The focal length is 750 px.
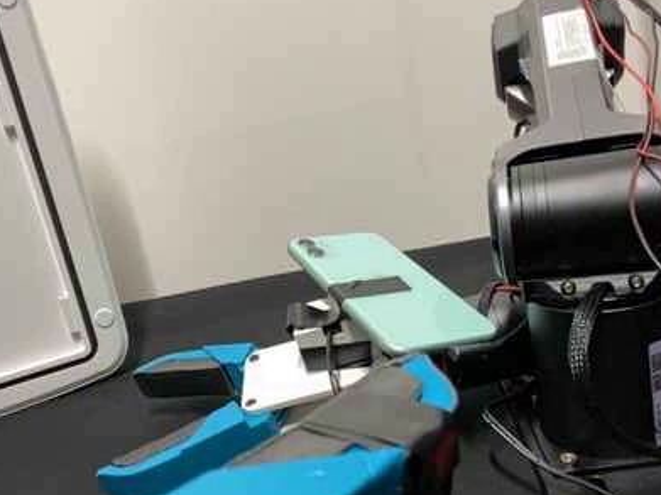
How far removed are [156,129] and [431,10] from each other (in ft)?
0.943

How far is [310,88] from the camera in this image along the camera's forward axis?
2.466 feet

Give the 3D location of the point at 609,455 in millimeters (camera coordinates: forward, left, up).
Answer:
(373, -137, -103)

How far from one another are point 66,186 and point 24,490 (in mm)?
236

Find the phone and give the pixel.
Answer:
(391,293)

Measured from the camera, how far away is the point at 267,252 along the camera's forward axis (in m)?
0.793

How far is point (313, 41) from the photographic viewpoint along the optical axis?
740mm

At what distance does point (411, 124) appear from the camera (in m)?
0.765

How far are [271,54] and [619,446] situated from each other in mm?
506

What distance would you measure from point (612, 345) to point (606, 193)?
74mm

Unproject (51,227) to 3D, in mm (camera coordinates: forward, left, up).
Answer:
(594, 219, 16)

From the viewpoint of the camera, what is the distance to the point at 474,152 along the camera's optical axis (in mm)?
776

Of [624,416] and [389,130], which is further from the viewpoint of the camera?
[389,130]

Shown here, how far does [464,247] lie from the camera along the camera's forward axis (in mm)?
787

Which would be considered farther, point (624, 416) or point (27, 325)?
point (27, 325)

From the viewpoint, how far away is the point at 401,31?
2.433 ft

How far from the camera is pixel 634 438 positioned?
1.216ft

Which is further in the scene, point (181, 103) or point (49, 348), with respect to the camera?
point (181, 103)
